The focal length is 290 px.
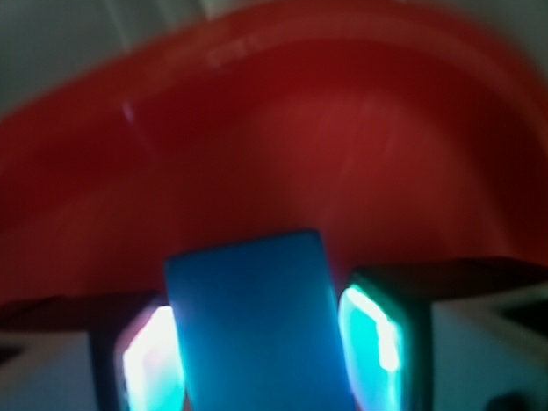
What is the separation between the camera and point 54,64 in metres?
0.07

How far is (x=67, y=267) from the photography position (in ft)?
0.25

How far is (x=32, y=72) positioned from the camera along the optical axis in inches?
2.97

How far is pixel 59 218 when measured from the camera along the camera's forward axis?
0.07 m

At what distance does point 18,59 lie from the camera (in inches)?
2.97

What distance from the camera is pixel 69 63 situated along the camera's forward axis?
7.5 cm

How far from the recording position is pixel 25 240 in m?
0.07

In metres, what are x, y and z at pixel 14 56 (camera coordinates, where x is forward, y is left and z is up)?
(0.075, 0.078, 0.045)

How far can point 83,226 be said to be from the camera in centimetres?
7.5

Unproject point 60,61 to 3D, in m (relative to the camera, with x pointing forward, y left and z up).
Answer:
(0.075, 0.061, 0.041)

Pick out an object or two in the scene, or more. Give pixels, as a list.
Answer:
- bright blue rectangular block [255,328]
